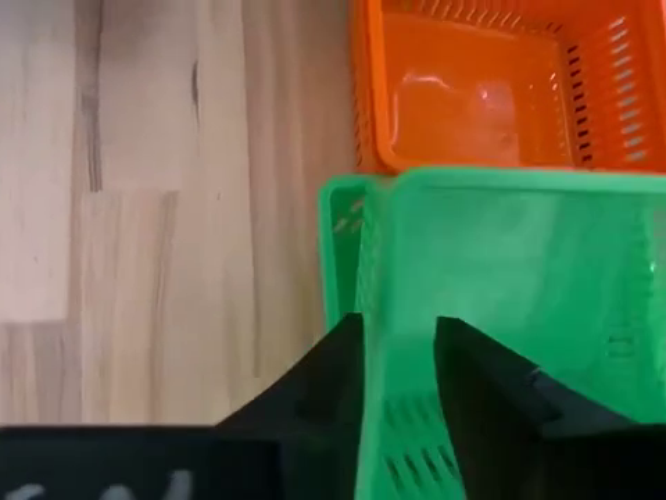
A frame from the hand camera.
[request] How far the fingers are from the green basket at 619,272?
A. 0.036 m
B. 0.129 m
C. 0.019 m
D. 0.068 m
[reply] B
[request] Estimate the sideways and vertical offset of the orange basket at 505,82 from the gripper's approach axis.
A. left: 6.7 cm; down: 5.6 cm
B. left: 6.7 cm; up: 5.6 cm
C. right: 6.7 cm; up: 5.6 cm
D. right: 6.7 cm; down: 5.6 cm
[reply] C
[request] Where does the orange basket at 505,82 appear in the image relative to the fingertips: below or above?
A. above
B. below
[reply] A
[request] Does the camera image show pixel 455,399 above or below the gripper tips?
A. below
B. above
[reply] A
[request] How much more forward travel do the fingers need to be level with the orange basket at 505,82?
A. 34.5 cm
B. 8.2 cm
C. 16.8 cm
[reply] C
